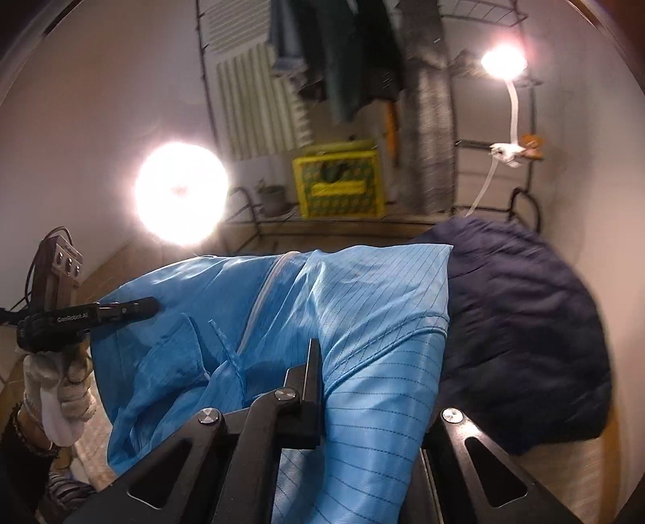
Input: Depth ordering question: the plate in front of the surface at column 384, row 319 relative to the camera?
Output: not visible
Input: Point to a yellow crate.
Output: column 339, row 181
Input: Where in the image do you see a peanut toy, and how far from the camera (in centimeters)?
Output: not in frame
